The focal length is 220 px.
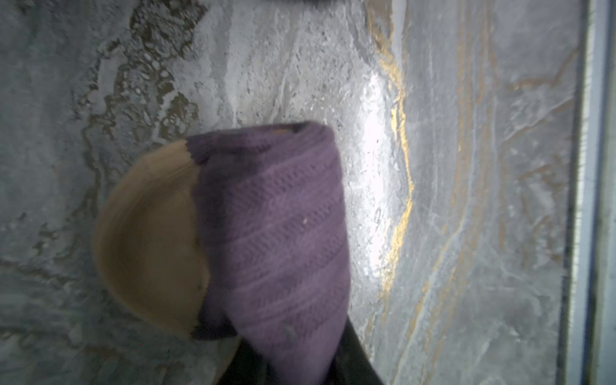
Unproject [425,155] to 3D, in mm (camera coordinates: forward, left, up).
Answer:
(99, -56, 11)

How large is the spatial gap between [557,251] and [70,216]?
227 mm

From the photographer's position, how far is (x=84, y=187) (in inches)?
3.30

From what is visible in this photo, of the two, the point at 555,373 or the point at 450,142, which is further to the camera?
the point at 555,373

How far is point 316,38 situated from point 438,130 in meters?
0.066

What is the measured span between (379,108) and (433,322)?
10.2cm

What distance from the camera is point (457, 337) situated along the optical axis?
110 millimetres

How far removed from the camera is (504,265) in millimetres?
110

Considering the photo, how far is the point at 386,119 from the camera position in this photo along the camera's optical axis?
0.095 m

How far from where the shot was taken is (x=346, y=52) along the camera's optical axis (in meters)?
0.090

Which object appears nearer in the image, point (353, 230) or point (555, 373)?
point (353, 230)

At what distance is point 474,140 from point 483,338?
9.6cm

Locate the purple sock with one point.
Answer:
[273, 233]

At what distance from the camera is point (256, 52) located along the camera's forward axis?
0.283ft

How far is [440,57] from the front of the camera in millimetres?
96

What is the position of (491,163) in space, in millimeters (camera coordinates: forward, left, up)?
(104, -90, 8)

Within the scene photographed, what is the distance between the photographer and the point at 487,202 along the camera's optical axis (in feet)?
0.346
